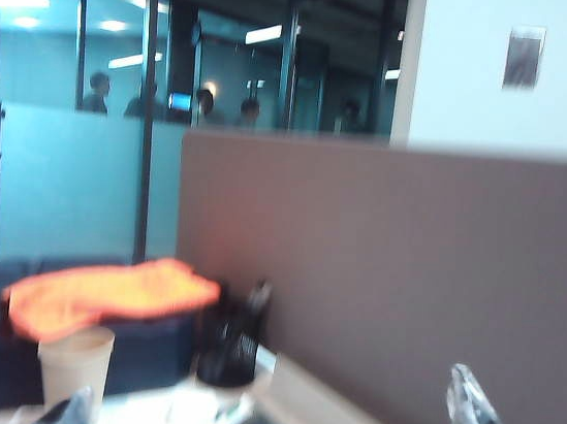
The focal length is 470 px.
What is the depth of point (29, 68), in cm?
257.3
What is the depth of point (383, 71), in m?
3.429
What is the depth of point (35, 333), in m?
0.513
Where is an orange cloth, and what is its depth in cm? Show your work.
Pixel: (53, 303)
Edges: (10, 315), (194, 275)
Apparent span = √((194 − 10)² + (315 − 275)²) = 188 px
Actual span ≈ 24.8 cm
Depth = focal length × actual span ÷ apparent span = 470 × 24.8 ÷ 188 = 62.0 cm
